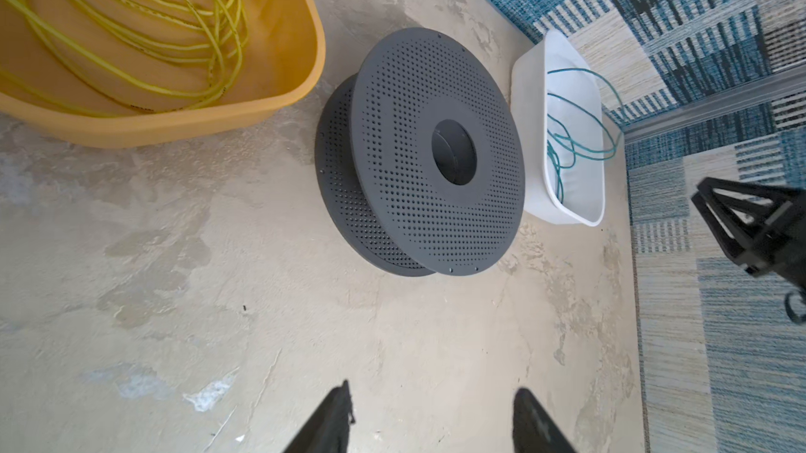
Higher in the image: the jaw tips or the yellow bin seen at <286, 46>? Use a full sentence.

In the image, the yellow bin seen at <286, 46> appears higher than the jaw tips.

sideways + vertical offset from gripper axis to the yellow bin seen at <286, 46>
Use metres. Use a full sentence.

To center the yellow bin seen at <286, 46> on the tool axis, the gripper moves 0.101 m left and 0.093 m up.

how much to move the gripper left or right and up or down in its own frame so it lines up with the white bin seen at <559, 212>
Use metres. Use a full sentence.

The alignment correction needed for the white bin seen at <559, 212> in the gripper's frame is 0.164 m right and 0.077 m down.

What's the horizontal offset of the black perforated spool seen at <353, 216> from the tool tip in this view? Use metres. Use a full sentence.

Centering the tool tip on the black perforated spool seen at <353, 216> calls for a sideways translation of 0.065 m left.

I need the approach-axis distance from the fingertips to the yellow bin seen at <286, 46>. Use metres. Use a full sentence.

Depth-wise, along the approach, the yellow bin seen at <286, 46> lies in front of the fingers by 0.200 m.

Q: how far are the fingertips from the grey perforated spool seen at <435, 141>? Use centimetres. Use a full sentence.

Distance from the claw tips to the grey perforated spool seen at <435, 141> is estimated at 22.1 cm.

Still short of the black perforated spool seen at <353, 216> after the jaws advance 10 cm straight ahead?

yes

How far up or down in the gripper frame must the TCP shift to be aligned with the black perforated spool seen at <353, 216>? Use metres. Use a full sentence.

The gripper's vertical error to the black perforated spool seen at <353, 216>, expressed in its own frame, is 0.030 m down.

